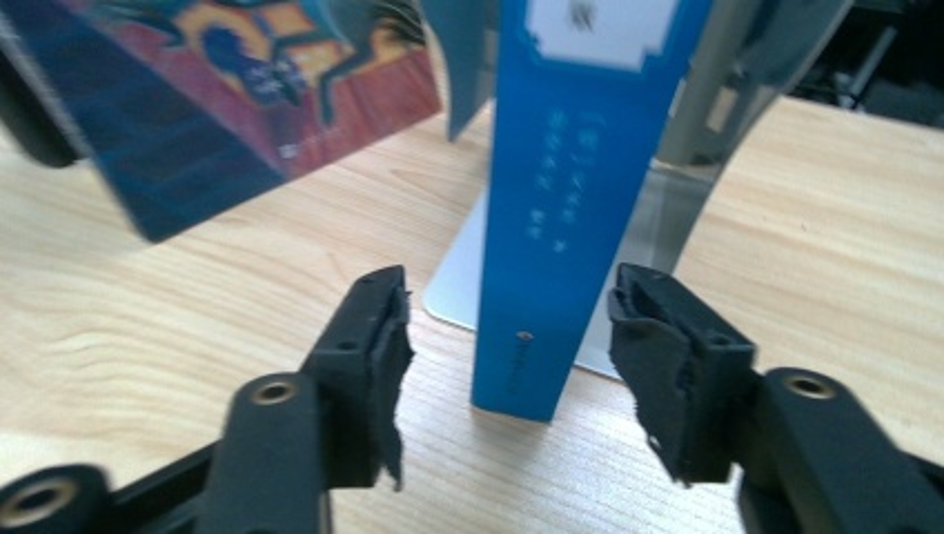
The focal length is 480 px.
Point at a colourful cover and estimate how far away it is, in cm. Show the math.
Pixel: (214, 94)
Edges: (61, 120), (417, 120)
Apparent size = 417 - 61 = 356 px
Physical size ≈ 15.7 cm
Depth = focal length * physical size / apparent size = 480 * 15.7 / 356 = 21.2 cm
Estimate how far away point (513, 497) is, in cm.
14.5
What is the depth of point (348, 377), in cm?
6.9
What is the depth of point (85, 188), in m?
0.229
